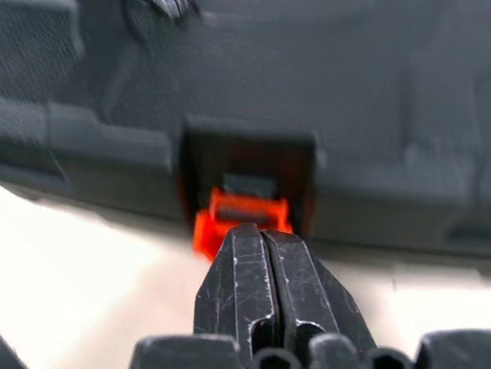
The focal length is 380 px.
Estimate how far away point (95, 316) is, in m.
0.144
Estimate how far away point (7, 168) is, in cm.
12.7
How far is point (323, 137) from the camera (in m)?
0.096
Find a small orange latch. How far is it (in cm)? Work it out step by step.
Position in the image: (218, 224)
Edge pixels: (194, 230), (284, 199)
Size in the image = √((284 - 194)² + (230 - 199)²) = 95 px
True size ≈ 2.8 cm
Distance from the camera = focal length · true size / size in the image = 380 · 2.8 / 95 = 11.2 cm
